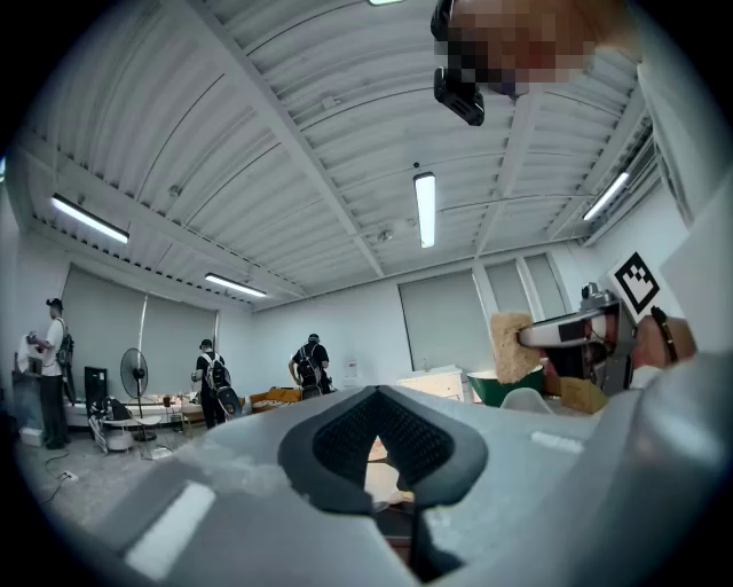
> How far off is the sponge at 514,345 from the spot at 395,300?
About 3.07m.
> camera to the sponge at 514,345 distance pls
The depth is 0.17m.
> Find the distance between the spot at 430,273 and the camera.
Close to 3.16m.
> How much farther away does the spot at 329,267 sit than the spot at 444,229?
Roughly 0.66m farther from the camera.
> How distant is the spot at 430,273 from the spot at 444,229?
About 0.98m.
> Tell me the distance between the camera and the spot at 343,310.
It's roughly 3.45m from the lens.
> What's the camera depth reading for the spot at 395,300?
3.22m or so.
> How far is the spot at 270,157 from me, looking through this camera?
Its depth is about 1.09m.
